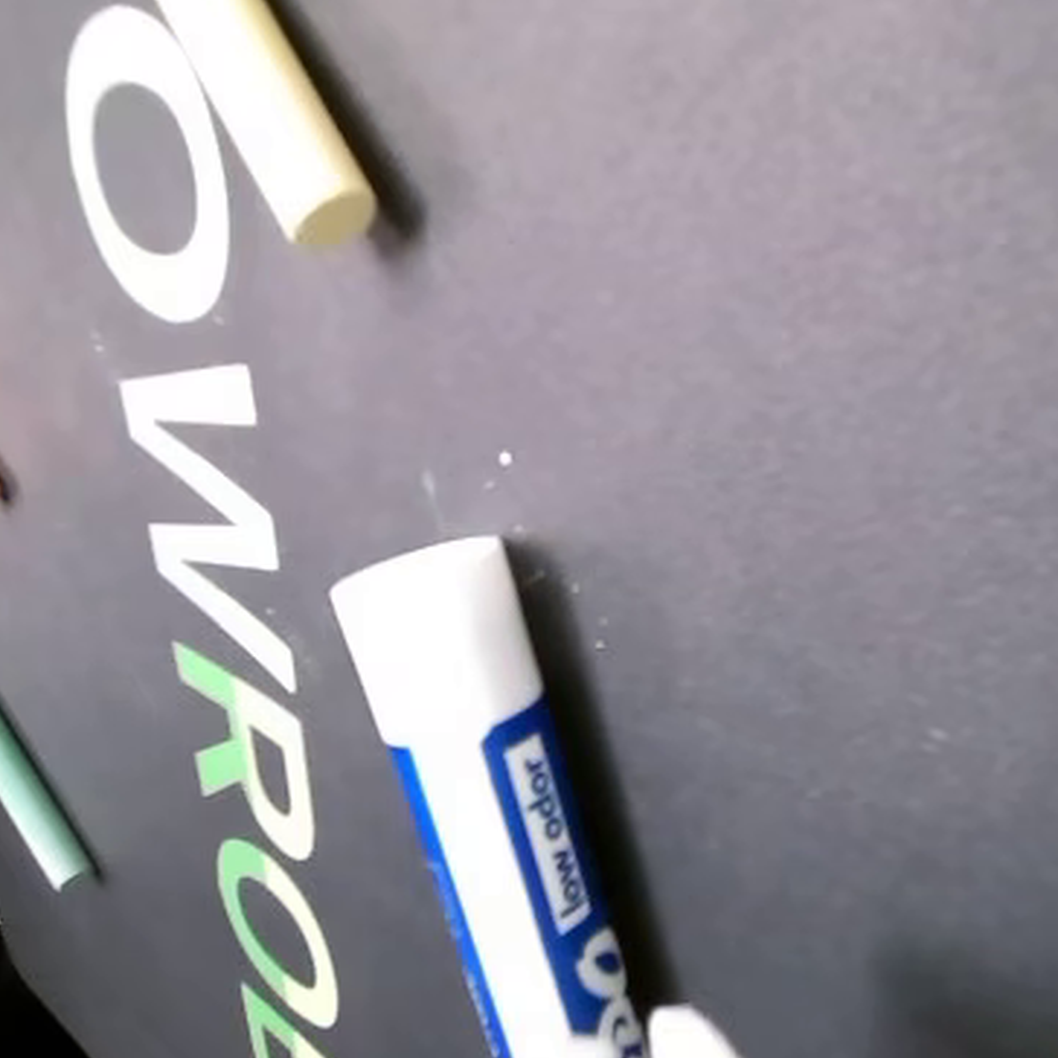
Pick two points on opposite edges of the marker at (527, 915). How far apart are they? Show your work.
Physical span ≈ 1.6 cm
Edges: (455, 937), (600, 894)
Apparent span = √((600 - 455)² + (937 - 894)²) = 151 px
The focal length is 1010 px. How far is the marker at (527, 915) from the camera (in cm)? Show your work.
Distance from the camera = focal length × physical span / apparent span = 1010 × 1.6 / 151 = 10.7 cm
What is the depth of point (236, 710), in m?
0.166
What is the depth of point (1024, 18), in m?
0.062
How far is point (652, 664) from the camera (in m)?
0.100
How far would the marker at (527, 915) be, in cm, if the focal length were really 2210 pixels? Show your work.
Distance from the camera = focal length × physical span / apparent span = 2210 × 1.6 / 151 = 23.4 cm
